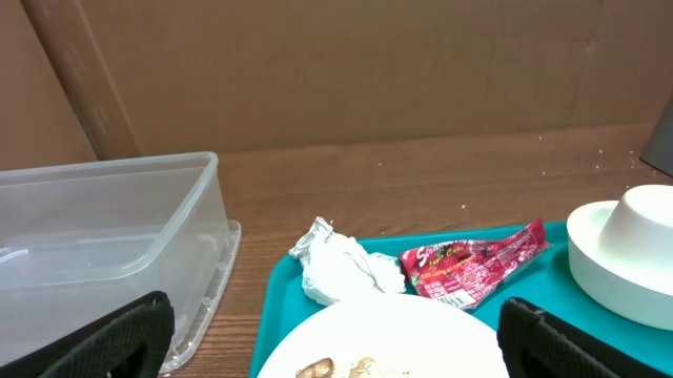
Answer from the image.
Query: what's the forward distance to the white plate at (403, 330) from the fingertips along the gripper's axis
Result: 11.3 cm
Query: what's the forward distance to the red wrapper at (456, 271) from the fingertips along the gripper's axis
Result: 17.0 cm
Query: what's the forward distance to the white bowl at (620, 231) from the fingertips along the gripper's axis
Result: 14.4 cm
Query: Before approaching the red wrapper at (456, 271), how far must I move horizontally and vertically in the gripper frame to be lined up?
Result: 10.6 cm to the right and 12.6 cm down
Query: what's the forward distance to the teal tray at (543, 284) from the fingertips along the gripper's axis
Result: 16.2 cm
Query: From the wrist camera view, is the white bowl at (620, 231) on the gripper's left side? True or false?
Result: false
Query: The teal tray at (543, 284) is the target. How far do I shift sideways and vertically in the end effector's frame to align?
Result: 18.2 cm to the right and 13.4 cm down
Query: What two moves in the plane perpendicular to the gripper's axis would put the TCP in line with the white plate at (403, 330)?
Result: 5.0 cm to the right and 13.6 cm down
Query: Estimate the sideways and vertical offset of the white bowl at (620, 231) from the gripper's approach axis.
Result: 21.4 cm to the right and 6.8 cm down
